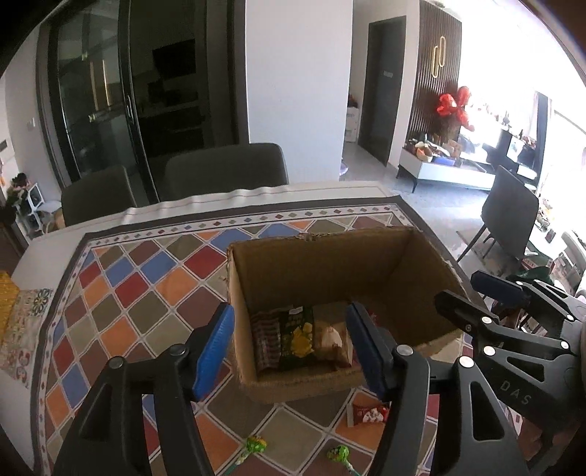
Prompt: Estimate how far point (375, 131) lies from point (292, 346) in the physical scene. Answer in metres.
Response: 3.36 meters

Prompt: Which one is farther, camera-wise: point (214, 116) or point (358, 118)?
Response: point (358, 118)

Prompt: which is nearer, point (323, 148) or point (292, 346)
Response: point (292, 346)

Prompt: depth check: point (375, 238) vs point (375, 131), which is farther
Response: point (375, 131)

Prompt: Find the depth of point (201, 245). Answer in metres.
Response: 0.45 meters

